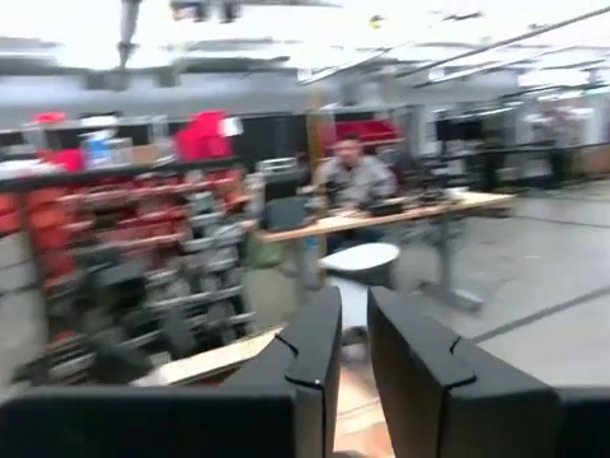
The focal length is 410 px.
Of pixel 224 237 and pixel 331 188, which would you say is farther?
pixel 331 188

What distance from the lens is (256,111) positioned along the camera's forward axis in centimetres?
490.4

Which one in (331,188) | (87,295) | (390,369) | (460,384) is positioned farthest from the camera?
(331,188)

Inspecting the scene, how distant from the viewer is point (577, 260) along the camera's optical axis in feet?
11.732

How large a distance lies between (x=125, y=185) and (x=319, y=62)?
3553 mm

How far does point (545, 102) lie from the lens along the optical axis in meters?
5.198

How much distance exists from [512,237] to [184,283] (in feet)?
12.088

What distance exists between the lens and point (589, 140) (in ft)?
16.974

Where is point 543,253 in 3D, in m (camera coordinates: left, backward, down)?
(-2.268, -3.835, 0.237)

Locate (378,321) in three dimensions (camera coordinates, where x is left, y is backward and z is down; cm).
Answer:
(-1.6, -9.0, 2.0)

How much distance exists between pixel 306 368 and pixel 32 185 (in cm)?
260.9

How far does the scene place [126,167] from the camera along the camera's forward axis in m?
2.071

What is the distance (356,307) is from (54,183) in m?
1.742

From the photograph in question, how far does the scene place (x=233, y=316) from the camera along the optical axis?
7.736 feet

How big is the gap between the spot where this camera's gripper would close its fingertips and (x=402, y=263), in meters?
3.952

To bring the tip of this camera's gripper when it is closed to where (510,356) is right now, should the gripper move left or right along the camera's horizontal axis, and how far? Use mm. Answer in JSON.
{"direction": "right", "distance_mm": 1114}

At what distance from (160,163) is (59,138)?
232.3 cm

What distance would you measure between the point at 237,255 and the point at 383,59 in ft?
12.524

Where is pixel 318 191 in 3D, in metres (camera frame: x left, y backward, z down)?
(-0.085, -2.589, -0.235)

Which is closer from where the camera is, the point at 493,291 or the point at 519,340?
the point at 519,340

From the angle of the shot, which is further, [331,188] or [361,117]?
[361,117]

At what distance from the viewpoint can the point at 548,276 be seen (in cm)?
326.8

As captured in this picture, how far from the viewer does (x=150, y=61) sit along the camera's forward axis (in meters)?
4.502

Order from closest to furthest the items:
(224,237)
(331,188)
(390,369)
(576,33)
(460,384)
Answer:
1. (460,384)
2. (390,369)
3. (224,237)
4. (331,188)
5. (576,33)

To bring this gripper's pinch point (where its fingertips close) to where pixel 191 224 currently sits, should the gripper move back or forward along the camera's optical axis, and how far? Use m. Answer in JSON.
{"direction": "forward", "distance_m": 2.090}

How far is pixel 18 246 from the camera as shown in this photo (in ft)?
7.802

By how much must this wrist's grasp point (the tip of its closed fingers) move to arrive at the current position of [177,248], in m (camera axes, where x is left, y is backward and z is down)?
(0.702, -2.117, 0.088)
